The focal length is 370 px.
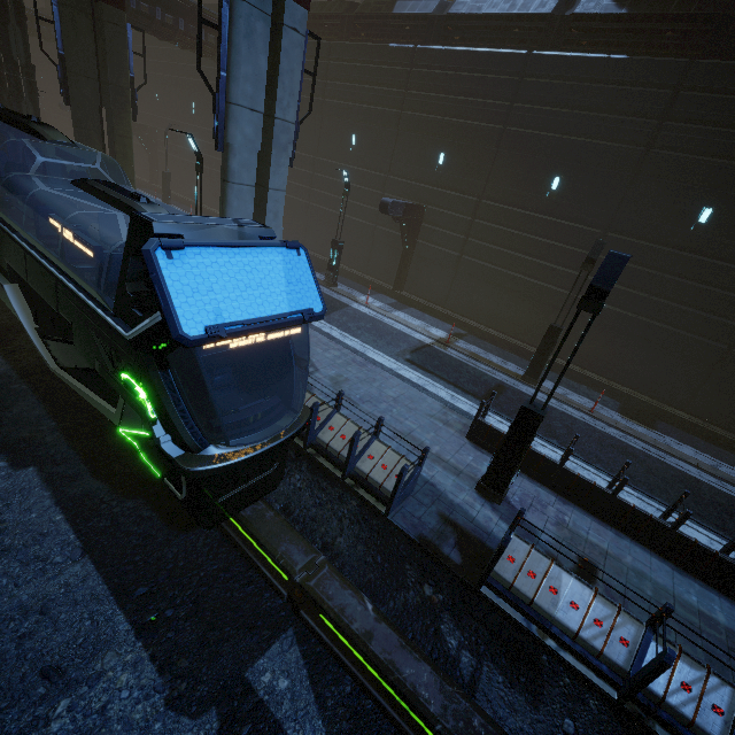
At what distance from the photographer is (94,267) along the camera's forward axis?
24.3ft

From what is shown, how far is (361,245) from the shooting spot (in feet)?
78.6

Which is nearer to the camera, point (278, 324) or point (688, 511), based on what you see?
point (278, 324)

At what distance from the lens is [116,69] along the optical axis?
49.4 feet

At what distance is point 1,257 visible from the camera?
837cm

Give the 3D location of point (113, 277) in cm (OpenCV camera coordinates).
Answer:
(-450, -159, 650)

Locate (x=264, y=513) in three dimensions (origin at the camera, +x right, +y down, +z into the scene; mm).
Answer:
(-2022, 2881, 7230)

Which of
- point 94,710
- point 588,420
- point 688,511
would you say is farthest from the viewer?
point 588,420

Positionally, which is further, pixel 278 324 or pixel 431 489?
pixel 431 489

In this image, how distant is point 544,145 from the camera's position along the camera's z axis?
16406 mm

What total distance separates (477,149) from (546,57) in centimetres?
414

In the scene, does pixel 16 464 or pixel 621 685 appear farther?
pixel 16 464

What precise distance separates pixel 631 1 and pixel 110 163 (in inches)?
889

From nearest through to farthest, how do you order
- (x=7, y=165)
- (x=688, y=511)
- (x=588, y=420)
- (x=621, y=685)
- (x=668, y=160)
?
(x=621, y=685)
(x=688, y=511)
(x=7, y=165)
(x=588, y=420)
(x=668, y=160)

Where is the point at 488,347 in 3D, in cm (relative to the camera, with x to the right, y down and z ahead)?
(572, -95, 1736)

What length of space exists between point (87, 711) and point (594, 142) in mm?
21850

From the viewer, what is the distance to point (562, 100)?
15641mm

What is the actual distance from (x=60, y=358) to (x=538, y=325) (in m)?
18.7

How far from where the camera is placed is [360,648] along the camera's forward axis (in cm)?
559

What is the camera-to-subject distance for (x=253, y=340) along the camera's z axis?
5.50 metres

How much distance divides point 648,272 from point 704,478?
27.7 ft

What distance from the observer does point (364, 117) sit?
21359mm

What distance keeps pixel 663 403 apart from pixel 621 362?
2.37 metres
